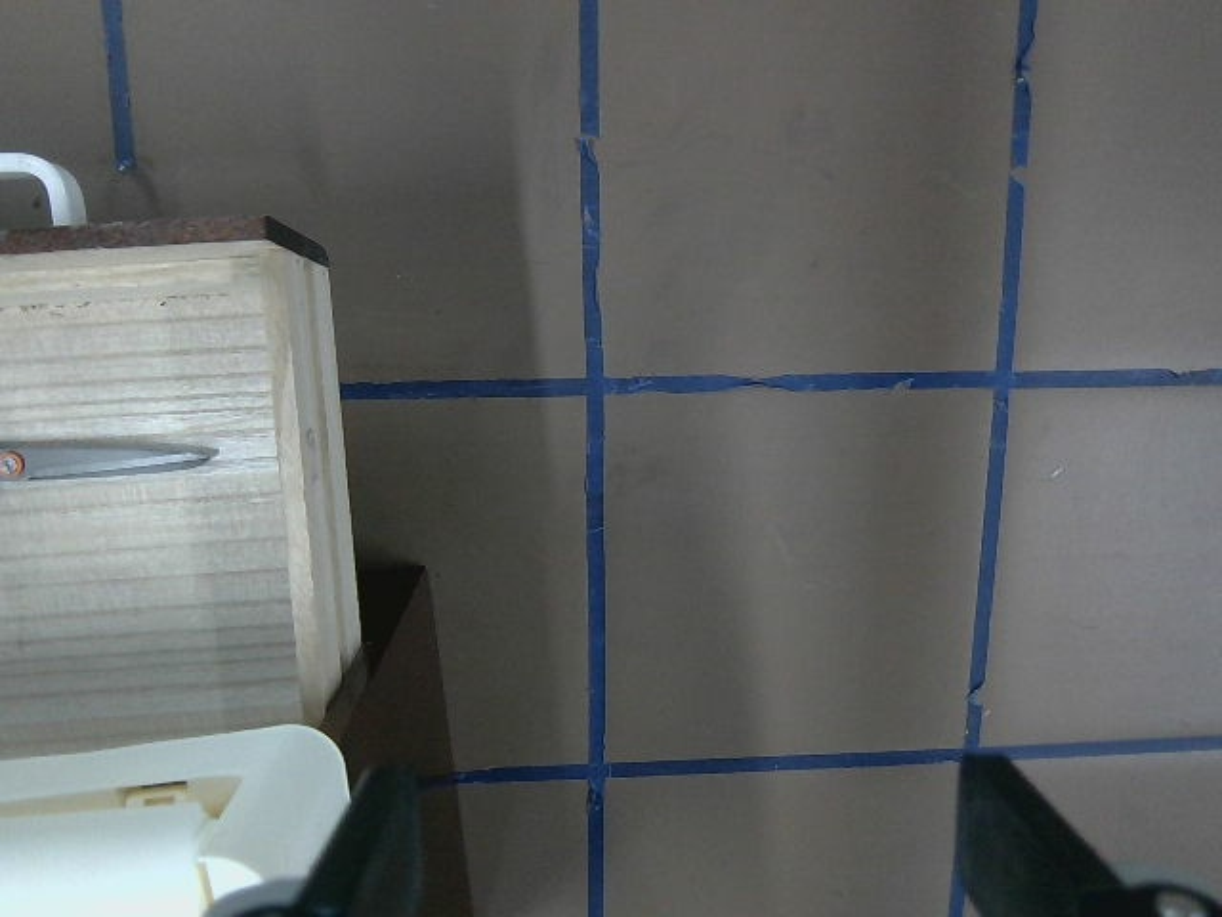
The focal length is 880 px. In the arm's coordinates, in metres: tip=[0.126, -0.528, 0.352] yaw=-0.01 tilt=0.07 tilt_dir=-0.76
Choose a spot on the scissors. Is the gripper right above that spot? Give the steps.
Scissors: pixel (23, 459)
Going straight down, the gripper lands at: (605, 473)
Offset right in the image ~ -0.252 m
Offset up in the image ~ 0.031 m
Image right, in the arm's axes = (cos(yaw), sin(yaw)) = (cos(-0.01), sin(-0.01)) = (1.000, -0.010)
Image up, in the arm's axes = (-sin(yaw), cos(yaw)) = (0.010, 1.000)
Move = offset right * image right + offset up * image up = -0.252 * (1.000, -0.010) + 0.031 * (0.010, 1.000) = (-0.252, 0.034) m
Goal = tip + move = (0.126, -0.528) + (-0.252, 0.034) = (-0.126, -0.494) m
Length of the move = sqrt((-0.252)**2 + 0.034**2) = 0.254 m
Lined up (within 0.02 m)? 0.254 >= 0.02, so no
